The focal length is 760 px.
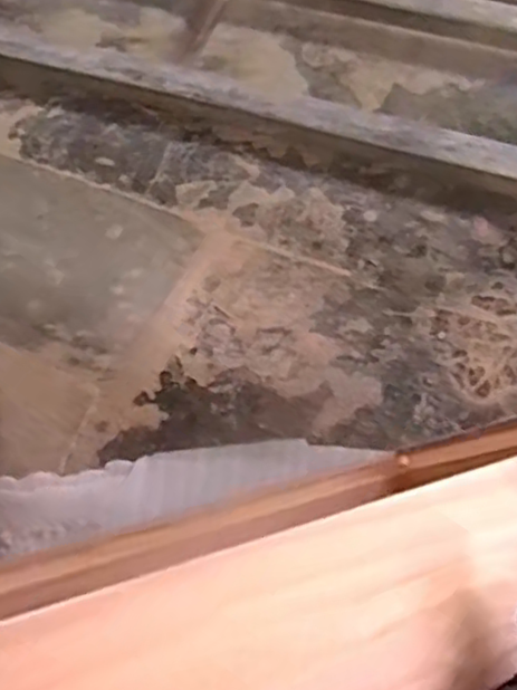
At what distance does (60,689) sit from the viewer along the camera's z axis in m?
0.263

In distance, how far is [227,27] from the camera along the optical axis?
1.155 m

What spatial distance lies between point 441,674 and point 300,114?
703 mm

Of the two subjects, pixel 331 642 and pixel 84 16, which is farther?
pixel 84 16

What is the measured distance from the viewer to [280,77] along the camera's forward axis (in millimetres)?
1127

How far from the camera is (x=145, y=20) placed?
121.4 centimetres

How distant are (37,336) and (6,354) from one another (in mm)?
43

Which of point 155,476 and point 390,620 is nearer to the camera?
point 390,620

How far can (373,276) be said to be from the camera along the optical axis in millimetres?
950

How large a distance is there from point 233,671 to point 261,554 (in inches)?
1.83

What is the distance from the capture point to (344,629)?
0.317 meters

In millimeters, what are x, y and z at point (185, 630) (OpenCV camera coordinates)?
(-28, 110, 287)

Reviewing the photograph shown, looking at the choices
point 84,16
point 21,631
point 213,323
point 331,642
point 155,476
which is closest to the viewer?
point 21,631

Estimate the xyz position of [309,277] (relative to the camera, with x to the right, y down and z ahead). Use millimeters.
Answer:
(64, -82, 959)

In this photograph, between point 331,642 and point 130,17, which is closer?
point 331,642

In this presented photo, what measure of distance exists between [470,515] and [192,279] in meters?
0.648

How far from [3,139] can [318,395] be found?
0.590 metres

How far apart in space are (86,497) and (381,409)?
344 mm

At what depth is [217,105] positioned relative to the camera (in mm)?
933

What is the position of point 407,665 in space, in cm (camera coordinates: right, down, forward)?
(6.4, 14.0, 32.4)

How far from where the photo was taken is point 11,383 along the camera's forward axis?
0.895 metres

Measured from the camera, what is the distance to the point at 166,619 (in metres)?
0.285

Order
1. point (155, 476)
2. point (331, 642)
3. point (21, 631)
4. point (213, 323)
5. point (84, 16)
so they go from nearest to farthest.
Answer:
point (21, 631), point (331, 642), point (155, 476), point (213, 323), point (84, 16)
